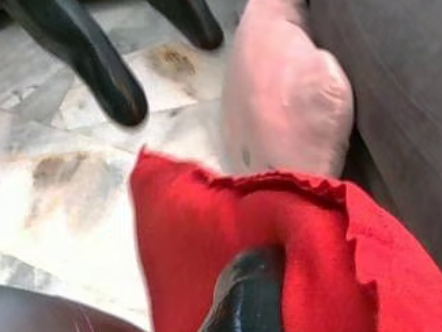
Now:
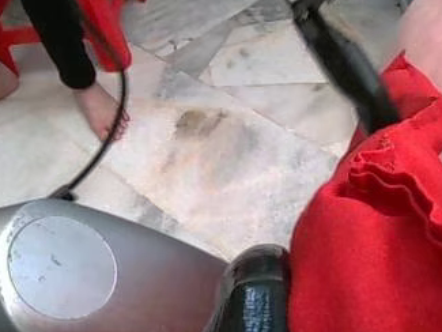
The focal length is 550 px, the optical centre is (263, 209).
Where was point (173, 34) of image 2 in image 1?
[16, 85]
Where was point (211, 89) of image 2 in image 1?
[65, 133]
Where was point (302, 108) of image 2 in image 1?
[162, 135]
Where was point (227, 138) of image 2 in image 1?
[90, 178]
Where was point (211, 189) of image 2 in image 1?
[81, 234]
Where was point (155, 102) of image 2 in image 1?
[8, 156]
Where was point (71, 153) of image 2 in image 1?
out of view
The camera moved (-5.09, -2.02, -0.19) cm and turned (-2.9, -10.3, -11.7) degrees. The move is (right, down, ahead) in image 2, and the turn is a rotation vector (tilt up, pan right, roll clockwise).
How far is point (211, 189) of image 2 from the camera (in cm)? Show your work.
Same point in image 1: (81, 234)
Lens distortion: small
With the camera's turn undone = (81, 234) rotated by (2.9, 10.3, 11.7) degrees = (186, 180)
Parallax in x = 186 − 211 = -25 px
Pixels from centre = 186 − 263 = -77 px
Depth = (focal length × move right − pixels from centre × move ahead) ÷ parallax = (550 × (-5.09) − (-77) × (-0.19)) ÷ (-25) = (-2799.5 − 14.63) ÷ (-25) = -2814.13 ÷ (-25) = 112.6 cm
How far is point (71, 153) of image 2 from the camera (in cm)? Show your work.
Same point in image 1: out of view, so can't triangulate
Estimated depth ≈ 124.0 cm
